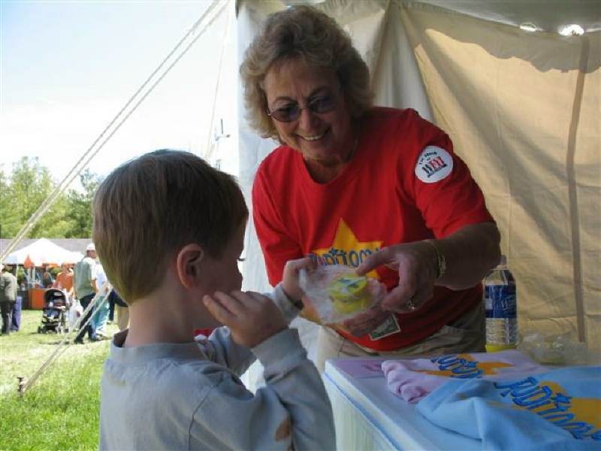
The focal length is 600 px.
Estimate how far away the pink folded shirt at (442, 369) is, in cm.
111.3
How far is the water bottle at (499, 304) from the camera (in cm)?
150.1
